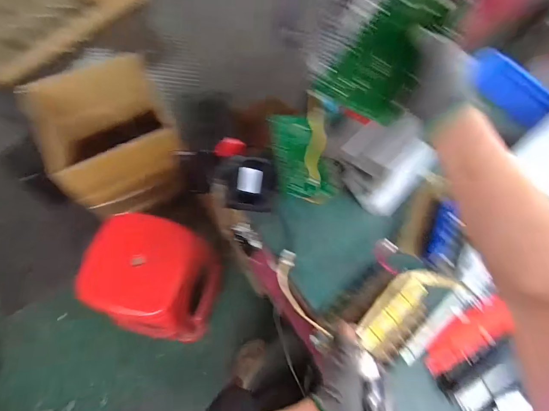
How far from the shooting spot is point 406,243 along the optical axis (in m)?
0.726

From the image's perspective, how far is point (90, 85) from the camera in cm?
123.3

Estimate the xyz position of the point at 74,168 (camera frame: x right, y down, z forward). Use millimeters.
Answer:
(-706, -131, 1074)

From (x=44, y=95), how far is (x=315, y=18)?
1003 millimetres

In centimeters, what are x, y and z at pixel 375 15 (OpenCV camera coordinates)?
(13.8, -26.2, 42.9)

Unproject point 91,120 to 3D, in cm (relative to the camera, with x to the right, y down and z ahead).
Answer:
(-76.3, -35.4, 126.3)

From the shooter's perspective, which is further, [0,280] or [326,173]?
[0,280]

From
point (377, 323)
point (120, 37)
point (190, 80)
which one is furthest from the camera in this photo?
point (120, 37)

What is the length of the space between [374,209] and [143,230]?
624 millimetres

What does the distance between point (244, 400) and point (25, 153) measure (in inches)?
52.15

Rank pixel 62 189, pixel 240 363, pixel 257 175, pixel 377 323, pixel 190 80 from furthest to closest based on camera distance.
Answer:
pixel 190 80
pixel 240 363
pixel 62 189
pixel 257 175
pixel 377 323

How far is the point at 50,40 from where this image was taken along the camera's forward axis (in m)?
1.653

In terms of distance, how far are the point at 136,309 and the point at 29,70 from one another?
5.382ft

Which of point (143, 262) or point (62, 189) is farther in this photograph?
point (62, 189)

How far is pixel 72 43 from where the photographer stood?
169.7cm

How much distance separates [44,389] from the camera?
3.806 ft

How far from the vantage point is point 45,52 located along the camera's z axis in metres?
1.667

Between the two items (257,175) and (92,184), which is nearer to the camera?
(257,175)

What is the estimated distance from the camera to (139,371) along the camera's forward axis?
126.5cm

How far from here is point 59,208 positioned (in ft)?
4.450

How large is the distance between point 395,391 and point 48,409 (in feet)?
4.168

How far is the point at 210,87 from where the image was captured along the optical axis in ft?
4.738

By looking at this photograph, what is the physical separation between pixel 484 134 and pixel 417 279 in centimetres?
39.9
